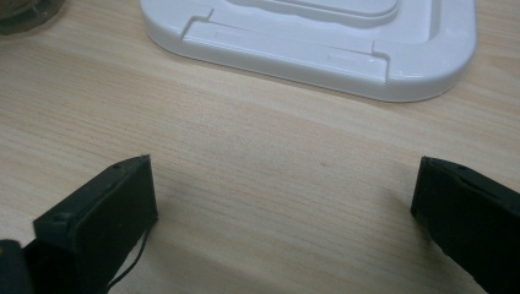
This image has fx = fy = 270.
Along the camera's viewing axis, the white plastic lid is 12 centimetres out.
